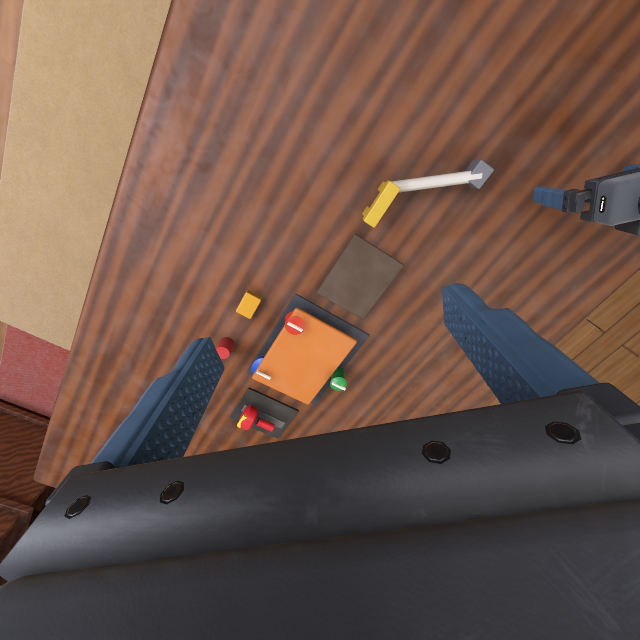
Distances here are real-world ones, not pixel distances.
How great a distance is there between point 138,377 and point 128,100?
3.275 ft

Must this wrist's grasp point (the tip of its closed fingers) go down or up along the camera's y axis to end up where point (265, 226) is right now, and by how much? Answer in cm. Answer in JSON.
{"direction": "up", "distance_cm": 15.4}

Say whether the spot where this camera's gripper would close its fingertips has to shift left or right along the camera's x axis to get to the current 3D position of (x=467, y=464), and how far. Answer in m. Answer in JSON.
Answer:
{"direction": "right", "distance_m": 0.022}

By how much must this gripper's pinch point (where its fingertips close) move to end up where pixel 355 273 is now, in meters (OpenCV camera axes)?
(0.057, -0.083, 0.379)

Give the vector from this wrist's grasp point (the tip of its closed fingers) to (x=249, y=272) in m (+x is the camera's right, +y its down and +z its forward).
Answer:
(-0.123, -0.086, 0.389)

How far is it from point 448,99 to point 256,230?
0.326m

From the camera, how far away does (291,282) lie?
1.801 ft

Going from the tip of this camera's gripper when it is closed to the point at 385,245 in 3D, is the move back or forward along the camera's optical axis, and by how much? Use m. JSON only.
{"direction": "forward", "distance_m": 0.365}

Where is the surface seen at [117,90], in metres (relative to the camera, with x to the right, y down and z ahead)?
(-0.677, -0.767, 1.059)

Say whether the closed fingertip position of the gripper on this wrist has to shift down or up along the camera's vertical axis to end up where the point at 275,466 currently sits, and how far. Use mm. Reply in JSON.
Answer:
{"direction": "down", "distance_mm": 23}

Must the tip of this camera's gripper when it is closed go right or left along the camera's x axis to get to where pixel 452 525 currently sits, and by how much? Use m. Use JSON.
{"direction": "right", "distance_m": 0.016}

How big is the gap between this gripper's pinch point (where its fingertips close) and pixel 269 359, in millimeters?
447

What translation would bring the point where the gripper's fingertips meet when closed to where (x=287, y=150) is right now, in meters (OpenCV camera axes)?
(-0.050, -0.249, 0.304)

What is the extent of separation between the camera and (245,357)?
621 millimetres

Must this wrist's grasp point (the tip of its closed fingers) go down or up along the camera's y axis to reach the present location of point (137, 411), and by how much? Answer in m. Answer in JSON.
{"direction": "down", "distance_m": 0.027}

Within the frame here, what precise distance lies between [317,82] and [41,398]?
6.786 ft

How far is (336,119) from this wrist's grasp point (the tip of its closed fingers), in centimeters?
40.3

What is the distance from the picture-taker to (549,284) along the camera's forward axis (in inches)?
21.49

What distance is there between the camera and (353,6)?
0.386 m

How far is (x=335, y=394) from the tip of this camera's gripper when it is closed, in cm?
53.1
